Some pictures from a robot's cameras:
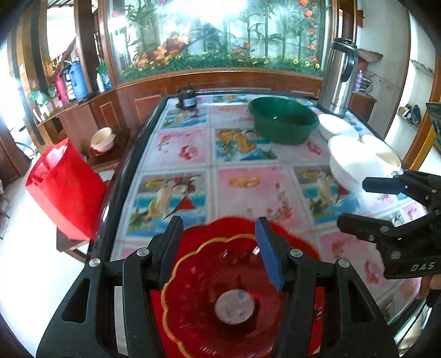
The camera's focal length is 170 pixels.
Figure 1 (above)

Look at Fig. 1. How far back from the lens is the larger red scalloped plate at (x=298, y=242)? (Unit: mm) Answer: 162 millimetres
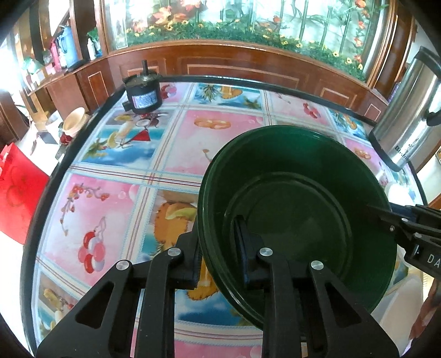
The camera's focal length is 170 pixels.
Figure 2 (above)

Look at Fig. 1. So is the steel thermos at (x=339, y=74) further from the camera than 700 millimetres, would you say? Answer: no
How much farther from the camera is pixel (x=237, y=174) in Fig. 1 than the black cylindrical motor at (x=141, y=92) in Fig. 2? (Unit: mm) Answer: 80 millimetres
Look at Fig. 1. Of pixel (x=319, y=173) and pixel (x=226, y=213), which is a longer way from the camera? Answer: pixel (x=319, y=173)
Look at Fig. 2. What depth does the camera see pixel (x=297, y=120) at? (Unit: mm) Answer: 260 millimetres
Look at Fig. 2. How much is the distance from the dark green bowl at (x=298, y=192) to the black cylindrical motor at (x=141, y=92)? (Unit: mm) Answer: 257 millimetres
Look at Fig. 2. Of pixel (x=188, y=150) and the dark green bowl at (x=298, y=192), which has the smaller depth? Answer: the dark green bowl at (x=298, y=192)
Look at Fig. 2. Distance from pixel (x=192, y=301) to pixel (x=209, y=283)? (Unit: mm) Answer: 22 millimetres
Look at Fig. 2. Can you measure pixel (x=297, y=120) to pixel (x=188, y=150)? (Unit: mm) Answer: 195 millimetres
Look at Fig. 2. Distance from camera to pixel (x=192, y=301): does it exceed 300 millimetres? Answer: no
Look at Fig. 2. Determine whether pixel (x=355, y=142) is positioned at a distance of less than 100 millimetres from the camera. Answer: no
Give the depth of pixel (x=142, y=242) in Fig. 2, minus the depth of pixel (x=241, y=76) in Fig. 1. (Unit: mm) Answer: -931 millimetres
